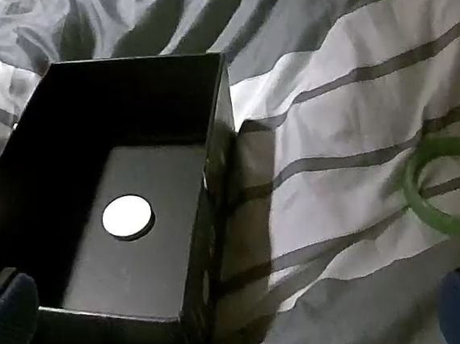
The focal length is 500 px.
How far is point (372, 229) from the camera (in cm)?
25.9
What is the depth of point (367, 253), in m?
0.25
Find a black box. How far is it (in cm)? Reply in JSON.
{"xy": [148, 128], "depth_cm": 33.7}
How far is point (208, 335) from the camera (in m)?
0.22
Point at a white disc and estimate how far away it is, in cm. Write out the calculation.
Pixel: (125, 216)
Endpoints: (105, 228), (150, 206)
Apparent span = √((150 − 105)² + (228 − 206)²) = 50 px
Physical span ≈ 3.1 cm
Distance = focal length × physical span ÷ apparent span = 500 × 3.1 ÷ 50 = 31.0 cm
